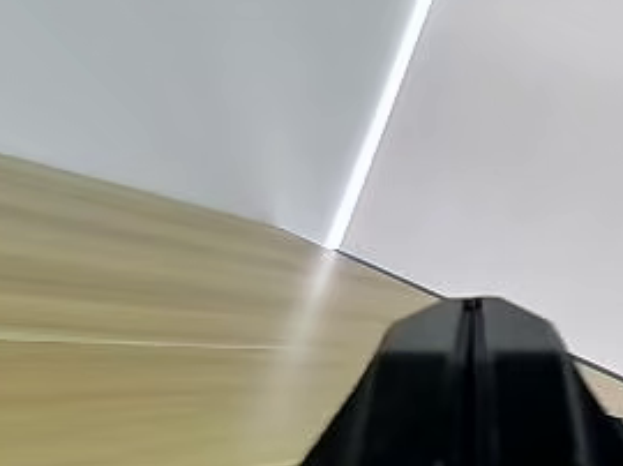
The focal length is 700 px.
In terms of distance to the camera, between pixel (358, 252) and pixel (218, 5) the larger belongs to pixel (358, 252).
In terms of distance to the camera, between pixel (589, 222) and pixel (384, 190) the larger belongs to pixel (384, 190).
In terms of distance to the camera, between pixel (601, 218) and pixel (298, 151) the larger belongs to pixel (298, 151).
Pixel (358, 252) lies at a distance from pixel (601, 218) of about 0.351 m.
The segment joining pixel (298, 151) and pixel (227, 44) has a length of 0.175 m.
